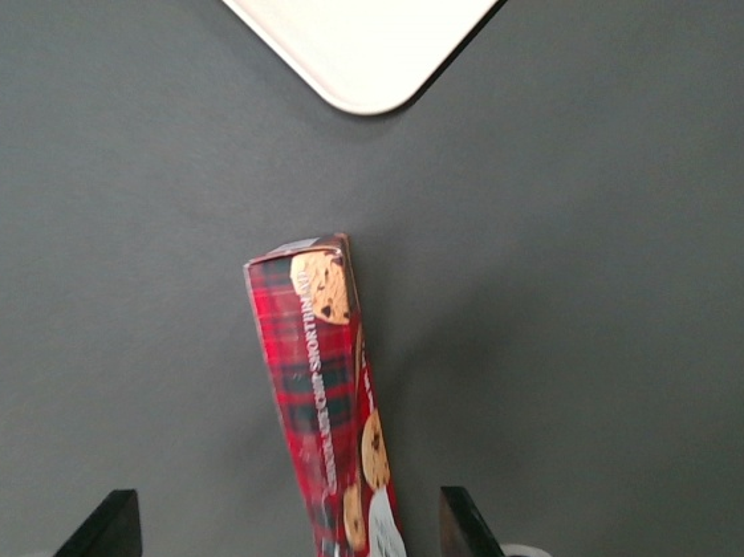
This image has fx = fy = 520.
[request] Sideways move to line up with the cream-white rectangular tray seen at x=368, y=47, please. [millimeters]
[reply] 37 mm right.
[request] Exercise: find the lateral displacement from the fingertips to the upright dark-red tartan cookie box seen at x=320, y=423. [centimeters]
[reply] 1.1 cm right.
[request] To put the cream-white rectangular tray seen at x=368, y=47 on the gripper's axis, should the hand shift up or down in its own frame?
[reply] Up.
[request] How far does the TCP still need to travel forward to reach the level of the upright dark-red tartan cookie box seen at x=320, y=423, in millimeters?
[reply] 59 mm.
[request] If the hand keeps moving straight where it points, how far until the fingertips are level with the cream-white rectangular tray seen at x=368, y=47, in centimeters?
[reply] 14.0 cm.
